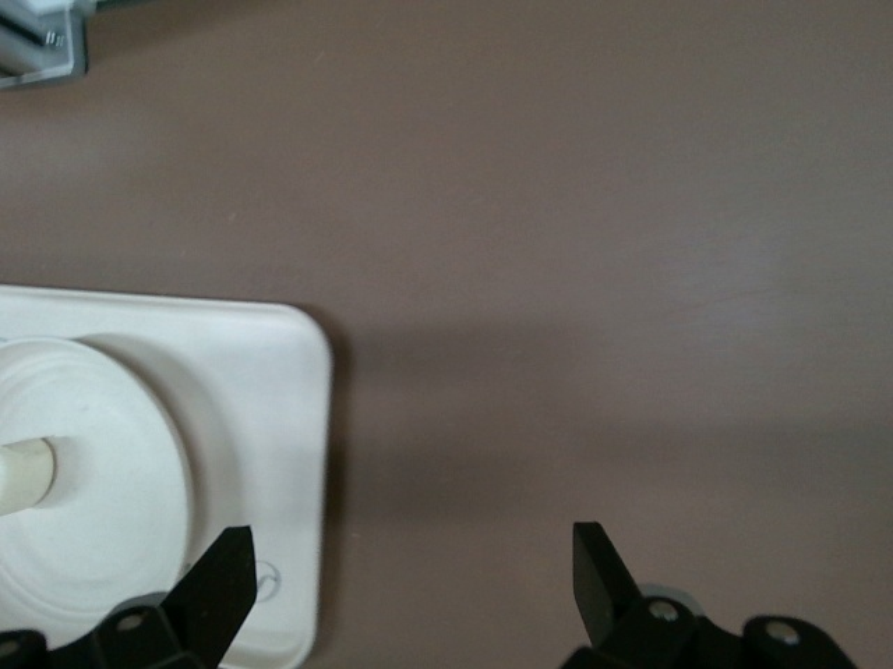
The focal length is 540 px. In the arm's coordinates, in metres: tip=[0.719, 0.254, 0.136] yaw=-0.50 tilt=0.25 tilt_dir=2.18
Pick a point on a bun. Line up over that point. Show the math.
Bun: pixel (25, 481)
Spot straight below the gripper: (485, 440)
Gap right in the picture ≈ -0.296 m
Gap up in the picture ≈ -0.030 m
Picture right, in the arm's axes = (cos(yaw), sin(yaw)) = (cos(-0.50), sin(-0.50)) = (0.878, -0.479)
Picture up, in the arm's axes = (-sin(yaw), cos(yaw)) = (0.479, 0.878)
Move = gap right · picture right + gap up · picture up = -0.296 · (0.878, -0.479) + (-0.030) · (0.479, 0.878) = (-0.274, 0.115) m
Goal = tip + move = (0.719, 0.254) + (-0.274, 0.115) = (0.445, 0.369) m
Length of the move = √((-0.274)² + 0.115²) = 0.297 m
Lined up already (within 0.02 m)? 0.297 ≥ 0.02, so no
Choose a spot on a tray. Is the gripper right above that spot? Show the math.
Tray: pixel (286, 446)
Spot straight below the gripper: (485, 440)
Gap right in the picture ≈ -0.118 m
Gap up in the picture ≈ -0.005 m
Picture right, in the arm's axes = (cos(yaw), sin(yaw)) = (cos(-0.50), sin(-0.50)) = (0.878, -0.479)
Picture up, in the arm's axes = (-sin(yaw), cos(yaw)) = (0.479, 0.878)
Move = gap right · picture right + gap up · picture up = -0.118 · (0.878, -0.479) + (-0.005) · (0.479, 0.878) = (-0.106, 0.052) m
Goal = tip + move = (0.719, 0.254) + (-0.106, 0.052) = (0.613, 0.306) m
Length of the move = √((-0.106)² + 0.052²) = 0.118 m
Lined up (within 0.02 m)? 0.118 ≥ 0.02, so no
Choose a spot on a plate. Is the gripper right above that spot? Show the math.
Plate: pixel (119, 475)
Spot straight below the gripper: (485, 440)
Gap right in the picture ≈ -0.234 m
Gap up in the picture ≈ -0.028 m
Picture right, in the arm's axes = (cos(yaw), sin(yaw)) = (cos(-0.50), sin(-0.50)) = (0.878, -0.479)
Picture up, in the arm's axes = (-sin(yaw), cos(yaw)) = (0.479, 0.878)
Move = gap right · picture right + gap up · picture up = -0.234 · (0.878, -0.479) + (-0.028) · (0.479, 0.878) = (-0.219, 0.088) m
Goal = tip + move = (0.719, 0.254) + (-0.219, 0.088) = (0.500, 0.342) m
Length of the move = √((-0.219)² + 0.088²) = 0.236 m
Lined up (within 0.02 m)? 0.236 ≥ 0.02, so no
